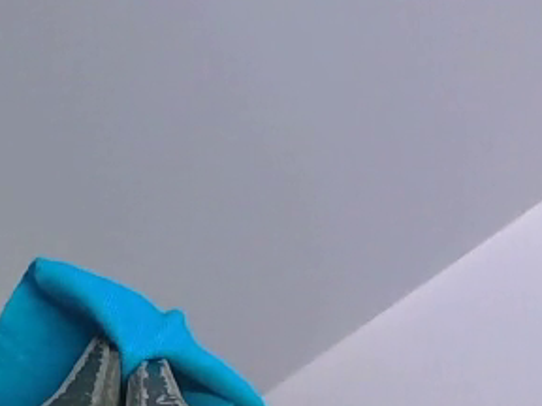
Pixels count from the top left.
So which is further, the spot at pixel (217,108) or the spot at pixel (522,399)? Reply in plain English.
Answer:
Farther: the spot at pixel (522,399)
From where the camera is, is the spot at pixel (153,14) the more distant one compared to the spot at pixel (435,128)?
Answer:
no
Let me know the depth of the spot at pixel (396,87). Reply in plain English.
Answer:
Approximately 81.1 centimetres.
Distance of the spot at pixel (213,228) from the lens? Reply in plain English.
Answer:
That's 87.5 centimetres.
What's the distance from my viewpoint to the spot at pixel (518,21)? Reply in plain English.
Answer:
80.3 centimetres from the camera.
